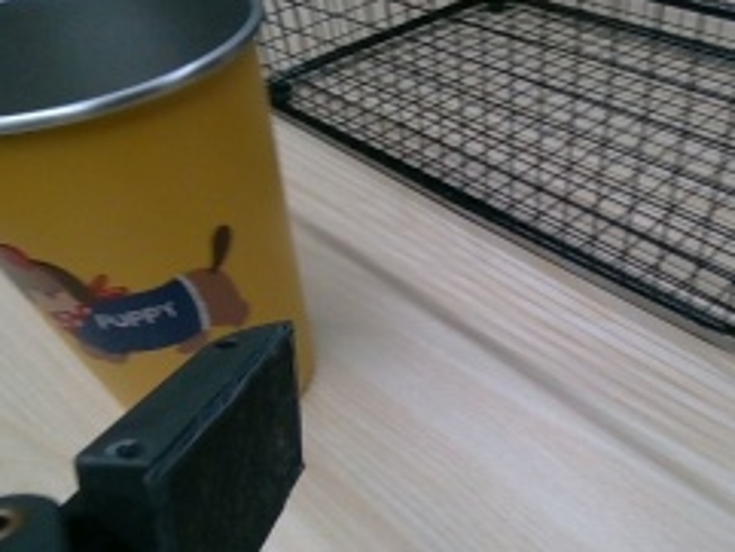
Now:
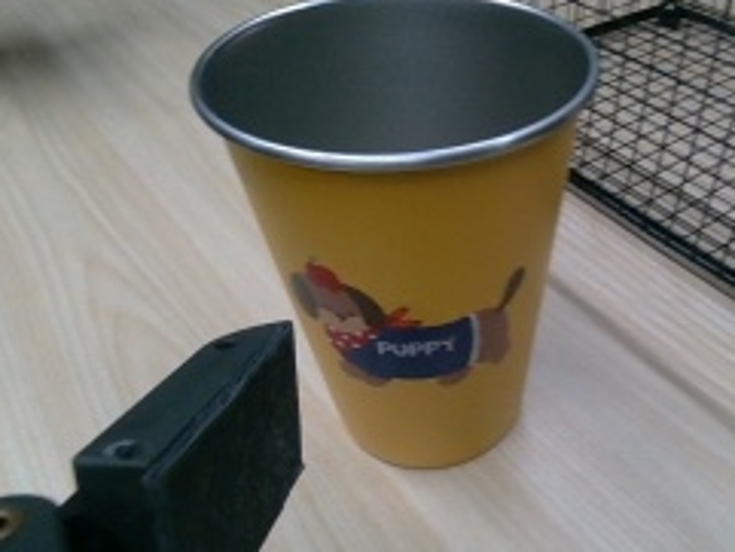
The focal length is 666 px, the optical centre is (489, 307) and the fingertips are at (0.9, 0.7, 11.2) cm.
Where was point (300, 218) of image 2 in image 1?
out of view
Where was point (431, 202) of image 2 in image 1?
[103, 159]
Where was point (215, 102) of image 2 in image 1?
out of view
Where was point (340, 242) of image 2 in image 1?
[15, 215]
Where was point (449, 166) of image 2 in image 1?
[108, 114]
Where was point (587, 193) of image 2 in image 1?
[396, 171]
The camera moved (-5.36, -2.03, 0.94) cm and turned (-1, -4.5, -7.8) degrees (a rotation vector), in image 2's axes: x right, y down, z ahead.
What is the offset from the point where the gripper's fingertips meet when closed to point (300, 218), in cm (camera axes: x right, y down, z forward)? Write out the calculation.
Match in image 1: out of view, so can't triangulate
Depth by eye ≈ 12.8 cm
Right of the camera = (x - centre x) · depth / focal length = (300 - 489) · 12.8 / 666 = -3.6 cm
Down from the camera = (y - centre y) · depth / focal length = (218 - 307) · 12.8 / 666 = -1.7 cm
Offset = (right, down, depth) - fingertips = (-3.6, -1.7, 12.8) - (0.9, 0.7, 11.2) = (-4.5, -2.4, 1.6) cm
Between the fingers? no
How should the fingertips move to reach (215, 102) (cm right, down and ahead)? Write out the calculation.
Match in image 1: out of view, so can't triangulate
Depth by eye ≈ 13.7 cm
Right of the camera = (x - centre x) · depth / focal length = (215 - 489) · 13.7 / 666 = -5.6 cm
Down from the camera = (y - centre y) · depth / focal length = (102 - 307) · 13.7 / 666 = -4.2 cm
Offset = (right, down, depth) - fingertips = (-5.6, -4.2, 13.7) - (0.9, 0.7, 11.2) = (-6.5, -4.9, 2.5) cm
Between the fingers? no
